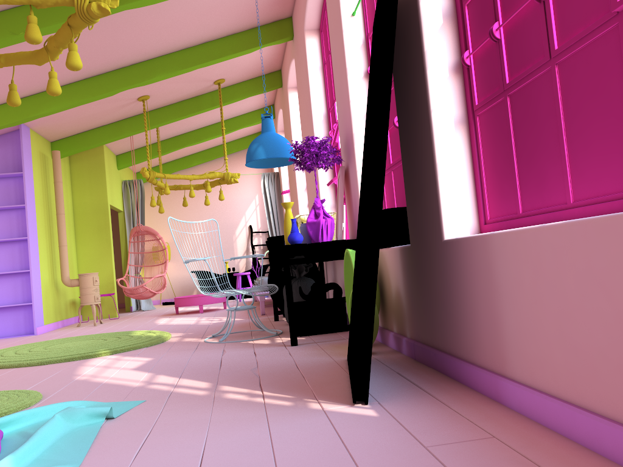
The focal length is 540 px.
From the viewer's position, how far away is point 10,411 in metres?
2.88

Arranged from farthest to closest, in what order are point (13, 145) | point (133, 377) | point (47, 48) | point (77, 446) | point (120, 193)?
point (120, 193), point (13, 145), point (47, 48), point (133, 377), point (77, 446)

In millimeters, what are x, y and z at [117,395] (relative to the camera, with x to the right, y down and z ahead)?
(-1114, 896, 3102)

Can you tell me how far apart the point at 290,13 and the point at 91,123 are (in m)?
3.77

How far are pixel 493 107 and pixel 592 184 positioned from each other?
0.80 m

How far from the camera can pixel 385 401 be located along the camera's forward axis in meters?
2.43

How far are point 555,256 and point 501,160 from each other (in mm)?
863

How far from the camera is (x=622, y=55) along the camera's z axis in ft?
5.56

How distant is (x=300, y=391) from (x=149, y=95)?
276 inches

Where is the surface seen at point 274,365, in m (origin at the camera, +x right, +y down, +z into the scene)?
(-0.25, 0.83, 3.58)

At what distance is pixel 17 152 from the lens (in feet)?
26.2

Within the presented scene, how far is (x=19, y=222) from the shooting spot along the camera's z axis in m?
7.93

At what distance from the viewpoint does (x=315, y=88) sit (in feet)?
21.8

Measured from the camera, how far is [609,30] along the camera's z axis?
1751 millimetres

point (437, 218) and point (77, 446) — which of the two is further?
point (437, 218)

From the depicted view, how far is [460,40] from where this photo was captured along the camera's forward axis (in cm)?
279

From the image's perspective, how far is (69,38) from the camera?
366 cm

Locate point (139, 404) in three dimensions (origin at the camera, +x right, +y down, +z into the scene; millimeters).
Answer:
(-893, 857, 2803)

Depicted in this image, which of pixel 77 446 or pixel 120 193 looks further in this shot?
pixel 120 193

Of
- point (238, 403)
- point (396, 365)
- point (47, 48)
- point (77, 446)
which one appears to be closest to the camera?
point (77, 446)

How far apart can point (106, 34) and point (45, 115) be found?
1.65m

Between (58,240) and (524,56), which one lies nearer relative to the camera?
(524,56)

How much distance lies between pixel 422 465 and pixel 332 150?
10.8 ft
